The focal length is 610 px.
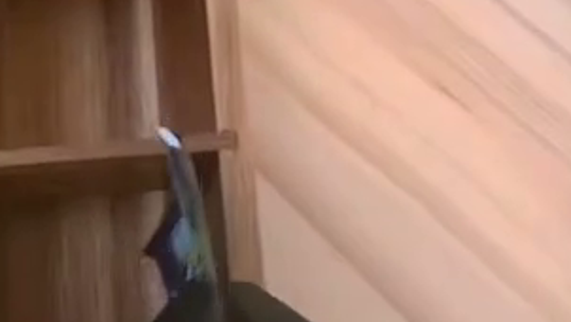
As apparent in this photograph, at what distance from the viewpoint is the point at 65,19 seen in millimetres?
190

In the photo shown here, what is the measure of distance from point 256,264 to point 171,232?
0.137 feet

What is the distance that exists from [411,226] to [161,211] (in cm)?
7.6

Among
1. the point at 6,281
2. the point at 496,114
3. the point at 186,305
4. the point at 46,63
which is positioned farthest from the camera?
the point at 496,114

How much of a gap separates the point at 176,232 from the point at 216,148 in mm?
40

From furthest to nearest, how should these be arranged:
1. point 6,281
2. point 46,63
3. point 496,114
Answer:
point 496,114
point 46,63
point 6,281

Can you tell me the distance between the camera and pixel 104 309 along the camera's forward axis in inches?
6.71

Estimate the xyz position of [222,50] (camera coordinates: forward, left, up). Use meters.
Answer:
(0.150, 0.016, 0.027)

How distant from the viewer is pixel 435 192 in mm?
199

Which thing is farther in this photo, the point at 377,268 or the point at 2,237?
the point at 377,268

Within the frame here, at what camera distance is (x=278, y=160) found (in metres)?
0.196

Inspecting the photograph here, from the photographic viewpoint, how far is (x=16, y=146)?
0.575 ft

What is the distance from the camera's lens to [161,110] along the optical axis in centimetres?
18.6

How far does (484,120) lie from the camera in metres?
0.207

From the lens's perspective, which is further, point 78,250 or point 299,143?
point 299,143

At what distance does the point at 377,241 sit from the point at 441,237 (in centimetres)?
1.9

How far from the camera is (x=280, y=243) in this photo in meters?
0.189

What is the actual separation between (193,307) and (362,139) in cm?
12.1

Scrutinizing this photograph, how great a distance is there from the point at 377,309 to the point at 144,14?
4.56 inches

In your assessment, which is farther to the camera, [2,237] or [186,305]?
[2,237]

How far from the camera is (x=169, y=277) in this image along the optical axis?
17.1 cm

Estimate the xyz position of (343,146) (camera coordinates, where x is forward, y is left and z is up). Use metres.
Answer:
(0.199, -0.017, 0.004)

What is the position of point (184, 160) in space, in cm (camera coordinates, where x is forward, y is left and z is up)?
(13.9, 2.3, 0.0)
